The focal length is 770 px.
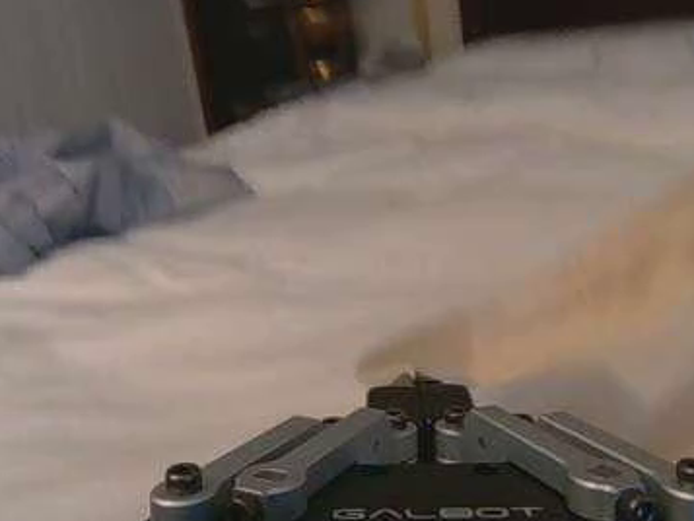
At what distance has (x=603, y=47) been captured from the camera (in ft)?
5.69

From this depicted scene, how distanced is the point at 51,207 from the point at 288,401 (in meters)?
0.53

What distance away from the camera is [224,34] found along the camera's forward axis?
3664 mm

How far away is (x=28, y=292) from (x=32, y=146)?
379 mm

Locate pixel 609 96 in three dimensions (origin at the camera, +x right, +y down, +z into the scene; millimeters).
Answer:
(377, -236, 1077)

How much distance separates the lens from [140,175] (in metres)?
1.00

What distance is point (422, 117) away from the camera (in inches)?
51.24

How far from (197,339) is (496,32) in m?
2.04

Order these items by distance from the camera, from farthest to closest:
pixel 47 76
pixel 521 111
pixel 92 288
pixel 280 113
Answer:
pixel 47 76 → pixel 280 113 → pixel 521 111 → pixel 92 288

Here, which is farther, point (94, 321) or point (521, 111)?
point (521, 111)

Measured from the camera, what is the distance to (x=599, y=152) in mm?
939

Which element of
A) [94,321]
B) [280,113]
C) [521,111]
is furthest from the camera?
[280,113]

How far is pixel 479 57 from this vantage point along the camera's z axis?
1989 mm

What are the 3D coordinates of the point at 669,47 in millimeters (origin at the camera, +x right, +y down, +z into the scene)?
(689, -454, 1587)

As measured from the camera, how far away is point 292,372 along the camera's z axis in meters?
0.49

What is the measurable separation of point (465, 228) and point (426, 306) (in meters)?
0.17

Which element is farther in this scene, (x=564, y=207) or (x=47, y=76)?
(x=47, y=76)

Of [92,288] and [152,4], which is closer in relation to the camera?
[92,288]

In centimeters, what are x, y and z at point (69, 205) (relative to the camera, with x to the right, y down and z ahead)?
(-31.9, -6.4, 88.7)

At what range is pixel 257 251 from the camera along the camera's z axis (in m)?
0.76

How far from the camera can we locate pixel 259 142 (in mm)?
1623

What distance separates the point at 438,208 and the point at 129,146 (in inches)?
19.67

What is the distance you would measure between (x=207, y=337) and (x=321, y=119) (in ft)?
3.46
